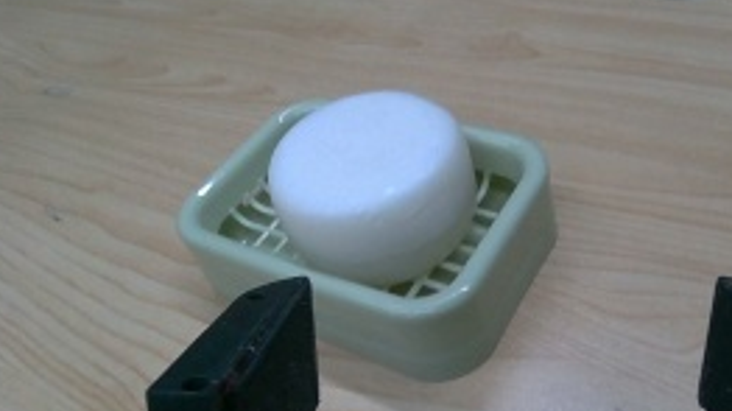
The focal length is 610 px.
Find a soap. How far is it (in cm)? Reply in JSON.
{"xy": [372, 183], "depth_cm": 18.0}
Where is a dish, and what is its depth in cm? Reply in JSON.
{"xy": [504, 261], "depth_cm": 18.5}
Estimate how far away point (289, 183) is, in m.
0.19
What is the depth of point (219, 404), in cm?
6.7
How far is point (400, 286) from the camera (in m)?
0.19
